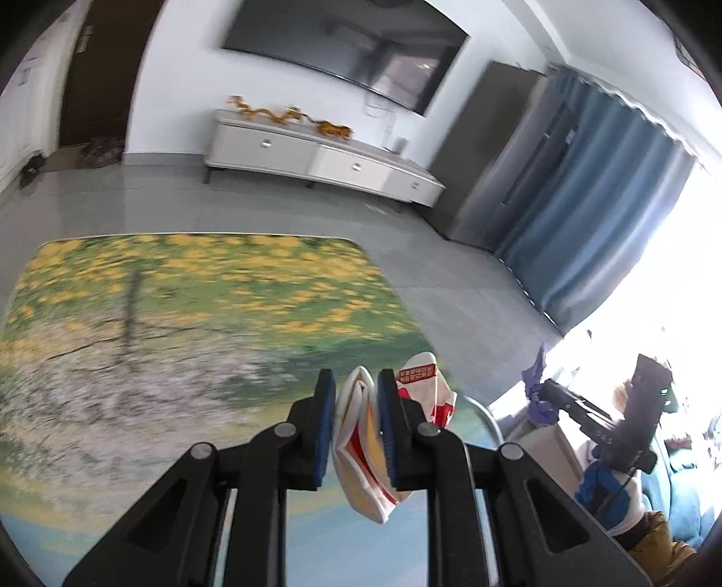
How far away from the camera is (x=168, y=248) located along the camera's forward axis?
314mm

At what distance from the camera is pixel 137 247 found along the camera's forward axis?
28.8cm

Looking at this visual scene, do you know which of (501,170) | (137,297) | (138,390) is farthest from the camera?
(501,170)

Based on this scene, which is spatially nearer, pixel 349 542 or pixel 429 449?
pixel 429 449

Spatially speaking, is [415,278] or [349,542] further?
[415,278]

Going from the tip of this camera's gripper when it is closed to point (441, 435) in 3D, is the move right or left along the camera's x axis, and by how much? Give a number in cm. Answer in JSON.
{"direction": "right", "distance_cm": 2.6}

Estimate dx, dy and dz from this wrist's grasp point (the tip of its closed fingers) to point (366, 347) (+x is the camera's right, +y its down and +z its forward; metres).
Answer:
(0.011, 0.018, 0.212)

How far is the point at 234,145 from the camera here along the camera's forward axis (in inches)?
48.66

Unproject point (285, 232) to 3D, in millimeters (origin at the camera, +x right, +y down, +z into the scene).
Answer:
(-356, -358, 1311)

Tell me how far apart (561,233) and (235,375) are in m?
2.694

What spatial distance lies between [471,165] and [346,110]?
1.067m

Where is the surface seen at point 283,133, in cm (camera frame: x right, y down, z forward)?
(-41.7, -96.5, 131.7)

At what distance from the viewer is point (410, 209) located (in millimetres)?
2380

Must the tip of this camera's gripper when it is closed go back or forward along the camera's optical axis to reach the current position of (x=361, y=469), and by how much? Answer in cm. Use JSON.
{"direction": "back", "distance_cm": 3.4}

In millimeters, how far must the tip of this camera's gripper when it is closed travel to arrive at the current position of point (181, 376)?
188

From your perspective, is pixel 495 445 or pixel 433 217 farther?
pixel 433 217

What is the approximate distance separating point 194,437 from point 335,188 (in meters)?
2.077

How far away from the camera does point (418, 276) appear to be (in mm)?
1555

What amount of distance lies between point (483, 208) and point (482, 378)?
5.064 ft

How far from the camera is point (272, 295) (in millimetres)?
338

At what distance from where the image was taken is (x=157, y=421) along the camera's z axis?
0.176m

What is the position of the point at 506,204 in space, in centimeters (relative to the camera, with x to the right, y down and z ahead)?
(134.1, -90.1, 211.9)

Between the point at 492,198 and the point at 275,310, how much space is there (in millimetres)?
2268

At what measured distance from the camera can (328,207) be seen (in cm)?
171.0

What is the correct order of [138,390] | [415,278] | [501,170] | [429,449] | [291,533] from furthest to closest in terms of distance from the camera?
[501,170]
[415,278]
[138,390]
[291,533]
[429,449]

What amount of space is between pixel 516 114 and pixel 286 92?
167.8cm

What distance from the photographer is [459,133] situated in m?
1.950
